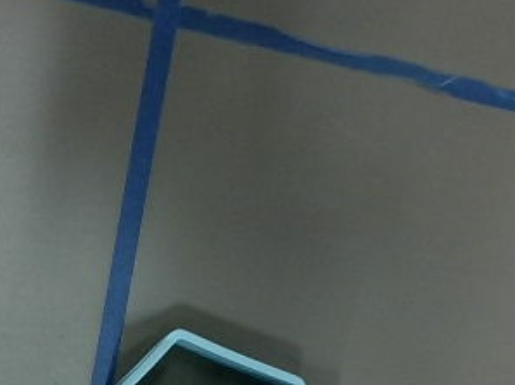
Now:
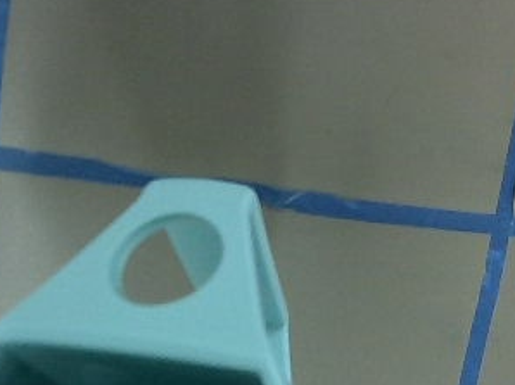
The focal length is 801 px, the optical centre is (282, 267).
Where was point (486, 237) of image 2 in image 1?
out of view
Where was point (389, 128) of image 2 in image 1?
out of view
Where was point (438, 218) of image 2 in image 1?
out of view
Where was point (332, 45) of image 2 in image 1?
out of view
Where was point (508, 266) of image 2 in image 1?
out of view
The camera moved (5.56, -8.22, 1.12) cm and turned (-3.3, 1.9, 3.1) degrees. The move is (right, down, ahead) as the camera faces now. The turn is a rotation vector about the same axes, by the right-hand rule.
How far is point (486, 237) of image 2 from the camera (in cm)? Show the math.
Match in image 1: out of view, so can't triangulate
Depth ≈ 39.6 cm
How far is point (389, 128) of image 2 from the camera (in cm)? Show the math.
Match in image 1: out of view, so can't triangulate
Depth ≈ 37.0 cm
